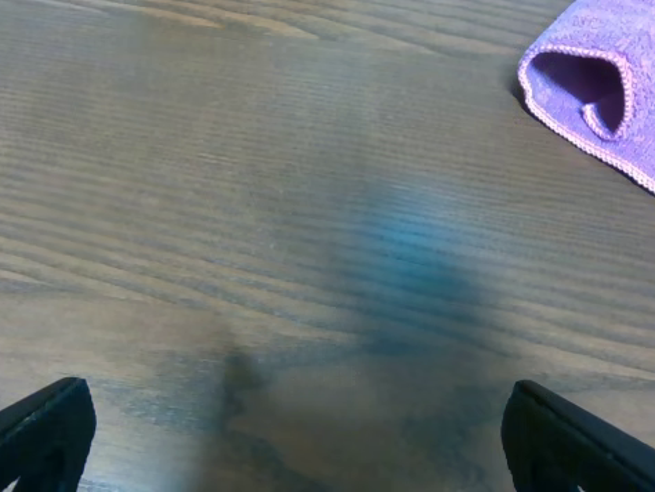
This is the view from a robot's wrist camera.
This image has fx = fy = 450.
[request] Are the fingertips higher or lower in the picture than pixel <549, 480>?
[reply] higher
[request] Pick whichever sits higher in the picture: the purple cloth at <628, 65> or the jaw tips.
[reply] the purple cloth at <628, 65>
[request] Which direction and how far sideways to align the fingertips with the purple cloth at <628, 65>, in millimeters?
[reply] right 158
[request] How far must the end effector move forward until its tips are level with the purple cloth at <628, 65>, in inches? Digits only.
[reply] 6.1
